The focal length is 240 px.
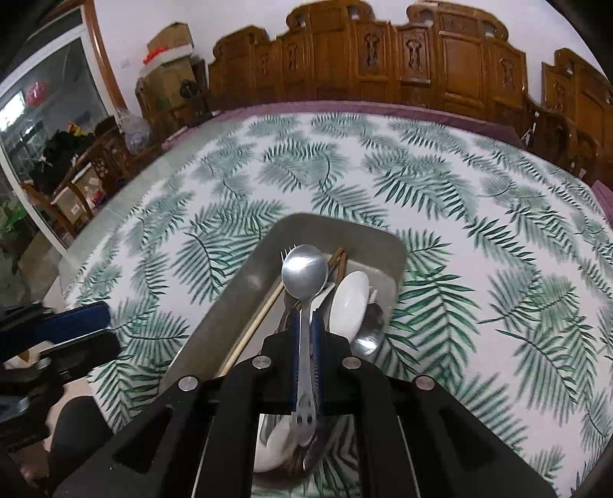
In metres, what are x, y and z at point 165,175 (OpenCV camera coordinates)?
(-0.389, -0.232, 0.544)

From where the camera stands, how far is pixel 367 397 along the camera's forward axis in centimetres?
6.2

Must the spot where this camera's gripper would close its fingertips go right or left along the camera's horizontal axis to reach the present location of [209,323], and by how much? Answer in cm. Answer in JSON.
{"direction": "left", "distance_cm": 7.6}

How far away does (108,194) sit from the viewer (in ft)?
2.816

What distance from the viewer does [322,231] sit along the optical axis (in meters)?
0.228

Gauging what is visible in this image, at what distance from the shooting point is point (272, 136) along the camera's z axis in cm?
52.6

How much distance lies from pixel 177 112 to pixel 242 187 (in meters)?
1.605

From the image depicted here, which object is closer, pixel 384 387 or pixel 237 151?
pixel 384 387

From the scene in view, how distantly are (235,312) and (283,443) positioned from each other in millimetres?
115

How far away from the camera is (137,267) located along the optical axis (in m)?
0.309

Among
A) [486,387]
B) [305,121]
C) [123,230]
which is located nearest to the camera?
[486,387]

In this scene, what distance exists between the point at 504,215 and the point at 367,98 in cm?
108.8

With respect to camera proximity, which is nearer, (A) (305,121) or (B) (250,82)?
(A) (305,121)

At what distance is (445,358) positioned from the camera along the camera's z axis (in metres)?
0.159

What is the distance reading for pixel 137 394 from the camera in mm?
177

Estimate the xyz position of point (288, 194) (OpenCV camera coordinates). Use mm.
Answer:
(-25, -96, 343)

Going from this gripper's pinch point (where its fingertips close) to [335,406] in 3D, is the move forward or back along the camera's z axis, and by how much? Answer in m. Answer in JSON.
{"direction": "back", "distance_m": 0.062}

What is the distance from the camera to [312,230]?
23.1 cm

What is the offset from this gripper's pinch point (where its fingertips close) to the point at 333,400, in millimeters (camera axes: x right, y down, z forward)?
(8, 10, -62)

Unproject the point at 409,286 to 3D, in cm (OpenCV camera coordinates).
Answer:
(10.0, 2.7, 21.1)

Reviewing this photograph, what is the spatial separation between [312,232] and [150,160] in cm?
183.5

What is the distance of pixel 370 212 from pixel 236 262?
0.175 m

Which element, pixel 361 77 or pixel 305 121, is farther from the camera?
pixel 361 77

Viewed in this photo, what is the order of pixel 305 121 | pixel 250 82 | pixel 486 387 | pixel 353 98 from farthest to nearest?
pixel 250 82 > pixel 353 98 > pixel 305 121 > pixel 486 387

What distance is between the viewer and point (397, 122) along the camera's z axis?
482mm

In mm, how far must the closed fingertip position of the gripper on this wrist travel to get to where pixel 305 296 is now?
71

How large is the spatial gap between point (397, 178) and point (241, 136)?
47.3cm
